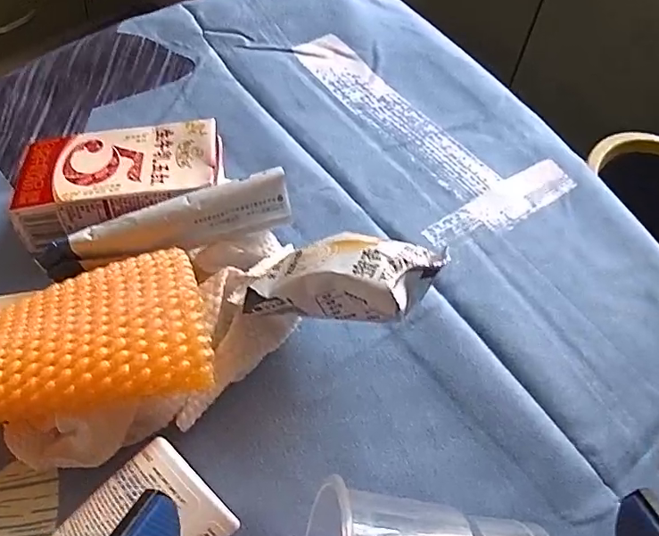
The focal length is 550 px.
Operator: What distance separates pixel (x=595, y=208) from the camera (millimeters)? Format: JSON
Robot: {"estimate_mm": 326}
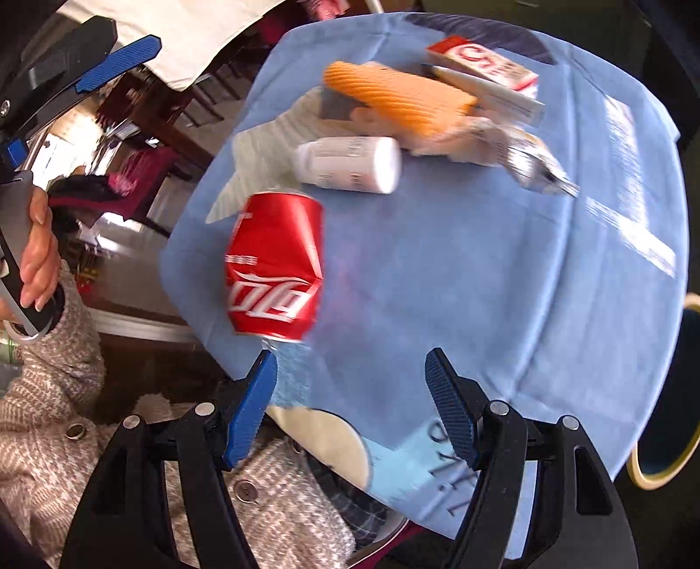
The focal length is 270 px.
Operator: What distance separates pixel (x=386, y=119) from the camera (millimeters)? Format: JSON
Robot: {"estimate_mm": 185}
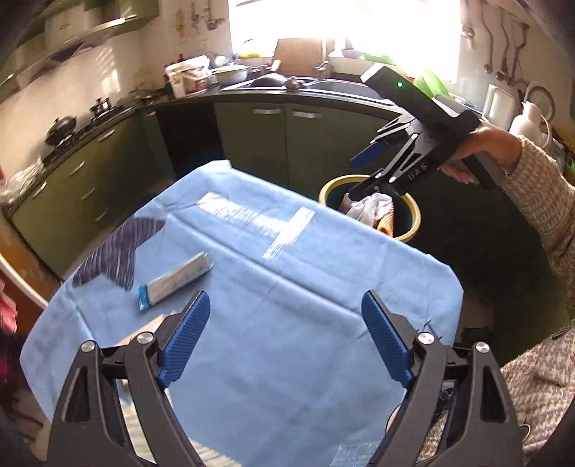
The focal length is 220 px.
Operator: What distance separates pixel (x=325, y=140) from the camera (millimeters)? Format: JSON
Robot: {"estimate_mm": 788}
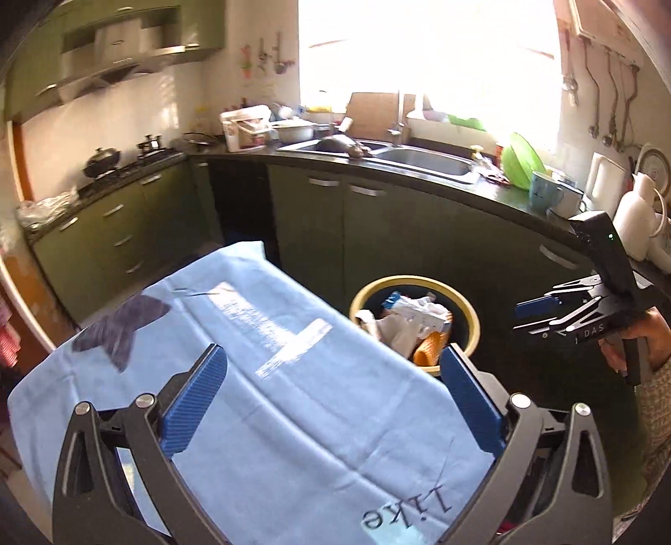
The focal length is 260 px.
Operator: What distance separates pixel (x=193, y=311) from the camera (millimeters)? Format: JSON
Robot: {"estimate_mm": 372}
